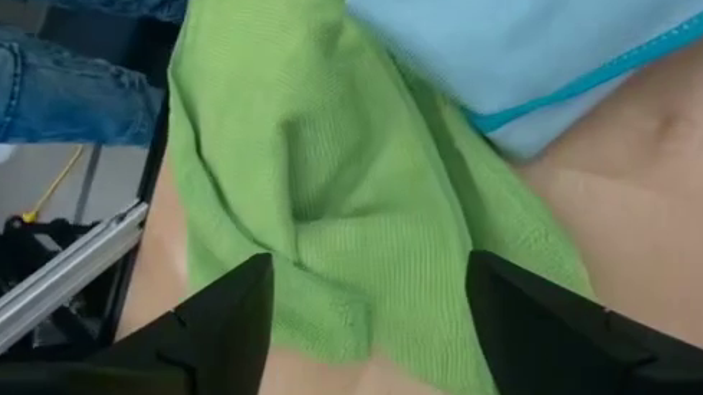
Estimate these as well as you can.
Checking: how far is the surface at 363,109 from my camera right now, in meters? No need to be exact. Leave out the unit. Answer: 0.19
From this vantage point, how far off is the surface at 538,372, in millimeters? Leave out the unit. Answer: 78
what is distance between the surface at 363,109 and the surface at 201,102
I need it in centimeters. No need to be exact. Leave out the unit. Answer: 10
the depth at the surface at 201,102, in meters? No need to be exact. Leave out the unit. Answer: 0.24
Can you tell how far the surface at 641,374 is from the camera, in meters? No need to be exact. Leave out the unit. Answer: 0.06
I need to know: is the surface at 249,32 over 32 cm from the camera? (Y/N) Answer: N
